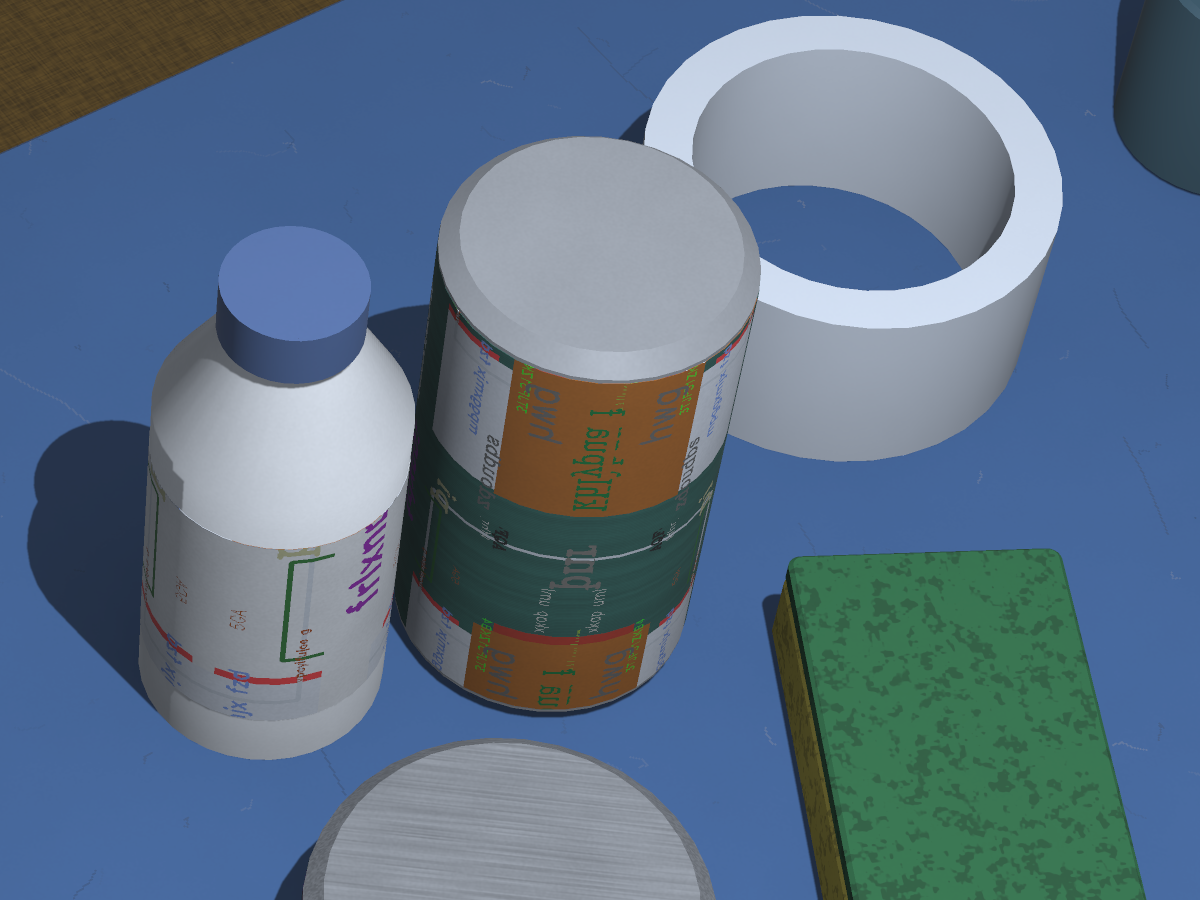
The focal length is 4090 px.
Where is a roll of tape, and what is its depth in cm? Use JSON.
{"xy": [905, 157], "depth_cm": 99.5}
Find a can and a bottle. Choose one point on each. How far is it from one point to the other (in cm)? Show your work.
Can: at (571, 418), depth ≈ 81.8 cm
Bottle: at (274, 504), depth ≈ 81.6 cm
Difference in the image plane ≈ 6.2 cm
Depth difference = 81.8 - 81.6 = 0.2 cm
Distance = sqrt(difference in the image plane^2 + depth difference^2) = sqrt(6.2^2 + 0.2^2) = 6.2 cm
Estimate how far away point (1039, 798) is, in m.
0.869
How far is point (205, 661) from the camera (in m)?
0.861
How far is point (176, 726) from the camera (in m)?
0.886
